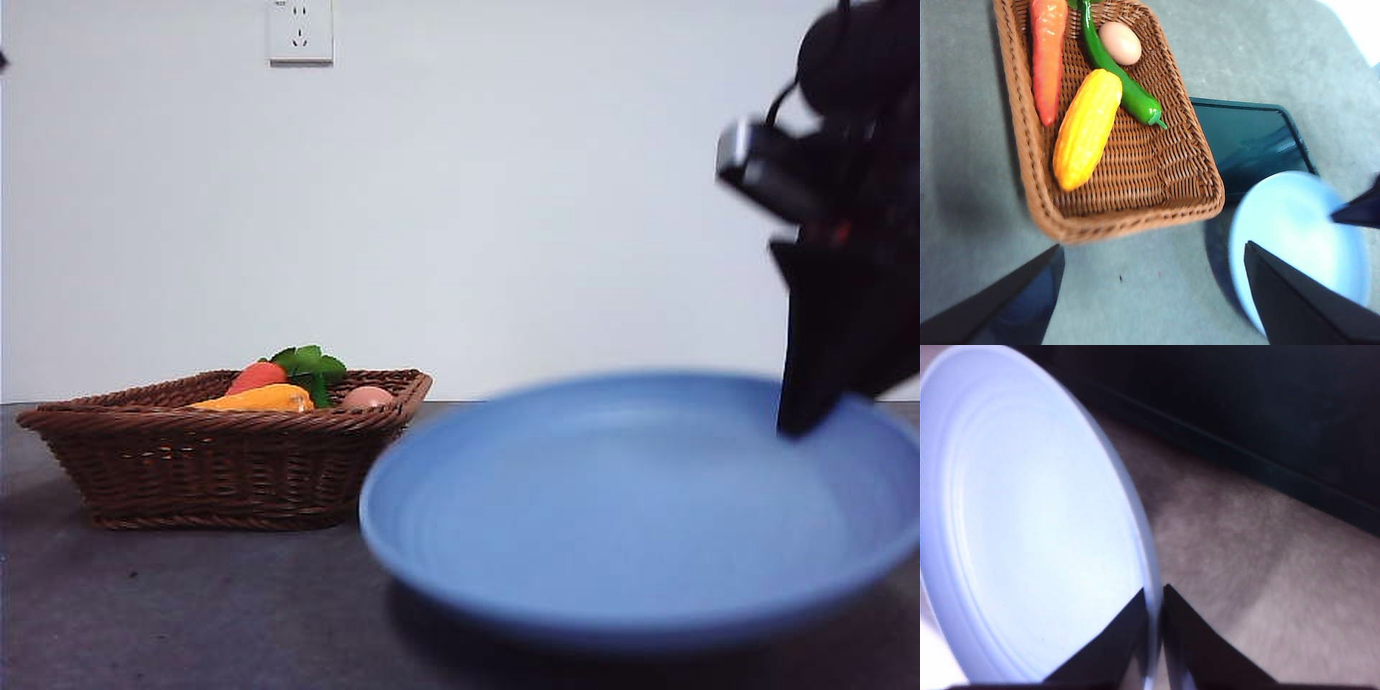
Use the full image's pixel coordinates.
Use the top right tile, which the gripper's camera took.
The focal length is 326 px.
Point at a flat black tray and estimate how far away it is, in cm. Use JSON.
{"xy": [1251, 144], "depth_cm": 50.7}
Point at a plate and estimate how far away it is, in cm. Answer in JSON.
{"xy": [1294, 230], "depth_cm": 44.2}
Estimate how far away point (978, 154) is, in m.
0.31
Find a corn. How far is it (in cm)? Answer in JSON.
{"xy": [1086, 128], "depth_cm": 30.6}
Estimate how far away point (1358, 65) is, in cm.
90.2
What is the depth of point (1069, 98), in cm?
36.6
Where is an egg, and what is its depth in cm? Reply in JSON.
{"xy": [1120, 42], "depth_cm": 39.7}
